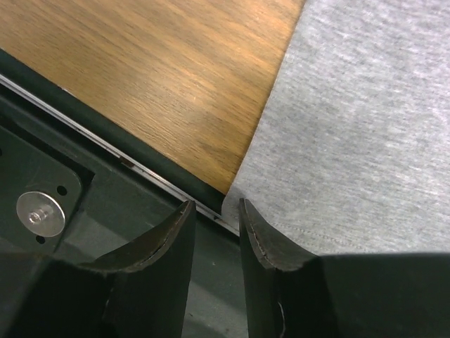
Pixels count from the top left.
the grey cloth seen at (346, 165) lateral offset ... 6 cm right.
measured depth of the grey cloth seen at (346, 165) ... 14 cm.
